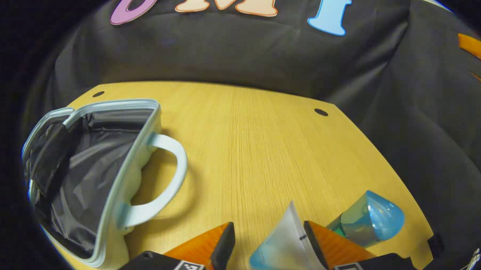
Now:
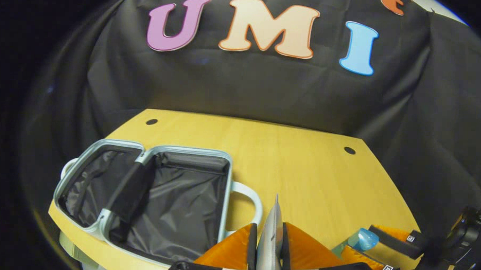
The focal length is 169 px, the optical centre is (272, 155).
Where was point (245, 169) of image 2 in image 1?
[185, 127]
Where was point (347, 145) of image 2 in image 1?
[317, 107]
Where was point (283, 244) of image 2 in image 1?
on the gripper
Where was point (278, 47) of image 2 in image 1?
[238, 6]
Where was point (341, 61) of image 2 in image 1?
[310, 20]
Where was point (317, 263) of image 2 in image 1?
on the gripper
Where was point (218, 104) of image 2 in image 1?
[169, 68]
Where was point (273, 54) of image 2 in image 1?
[233, 12]
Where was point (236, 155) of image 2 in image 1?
[176, 113]
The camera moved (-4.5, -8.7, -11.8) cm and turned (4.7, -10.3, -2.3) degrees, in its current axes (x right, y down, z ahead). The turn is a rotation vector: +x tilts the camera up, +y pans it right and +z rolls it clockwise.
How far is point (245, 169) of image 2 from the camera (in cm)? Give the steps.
Match in image 1: (185, 127)
Lens distortion: too large to triangulate
Depth by eye ≈ 45.7 cm
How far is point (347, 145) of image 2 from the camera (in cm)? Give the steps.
Match in image 1: (317, 107)
Lens distortion: too large to triangulate
Depth by eye ≈ 68.2 cm
